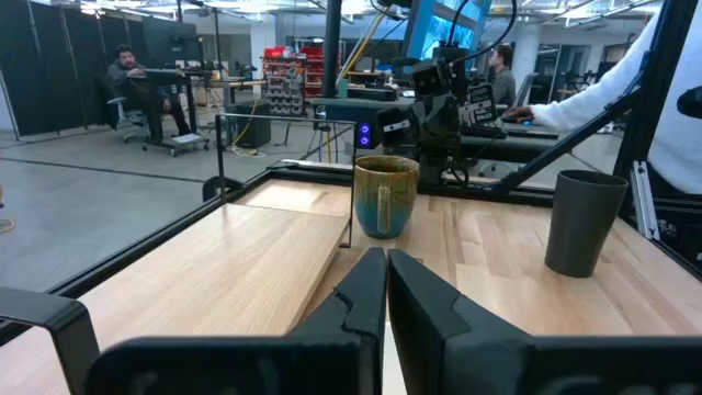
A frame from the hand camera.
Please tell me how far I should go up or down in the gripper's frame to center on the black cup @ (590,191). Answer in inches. For the arm to point straight at the black cup @ (590,191), its up/down shift in the gripper frame is 3.1 in down.
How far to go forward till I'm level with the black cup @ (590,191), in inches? The black cup @ (590,191): 12.2 in.
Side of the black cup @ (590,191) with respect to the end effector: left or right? Right, no doubt.
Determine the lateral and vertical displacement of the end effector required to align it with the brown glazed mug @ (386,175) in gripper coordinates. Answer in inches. Move 1.3 in to the right and 3.0 in down.
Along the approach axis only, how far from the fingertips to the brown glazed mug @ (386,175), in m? Approximately 0.372 m.
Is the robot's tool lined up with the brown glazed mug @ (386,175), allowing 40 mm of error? no
